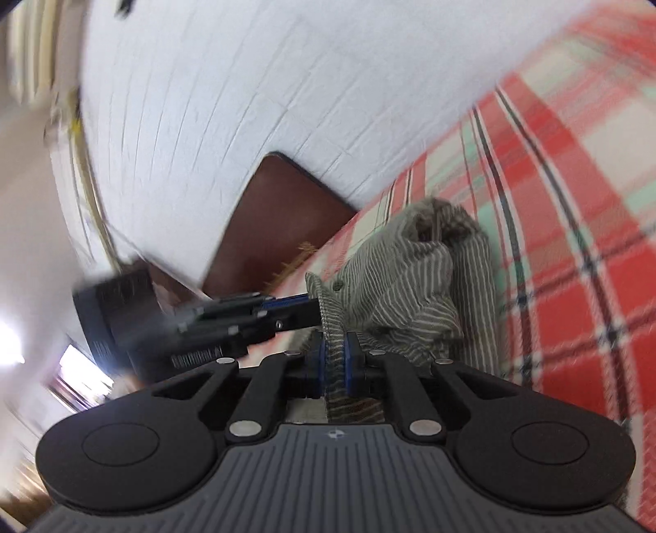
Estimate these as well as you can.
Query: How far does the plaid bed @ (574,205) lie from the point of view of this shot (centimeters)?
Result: The camera is 15.3 centimeters from the plaid bed @ (574,205).
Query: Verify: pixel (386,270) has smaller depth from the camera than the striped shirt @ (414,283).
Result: no
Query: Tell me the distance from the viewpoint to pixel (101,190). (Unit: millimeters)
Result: 965 millimeters from the camera.
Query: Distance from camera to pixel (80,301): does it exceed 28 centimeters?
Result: no
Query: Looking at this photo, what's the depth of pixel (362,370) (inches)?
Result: Its depth is about 3.8 inches.
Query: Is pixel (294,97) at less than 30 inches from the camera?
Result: yes
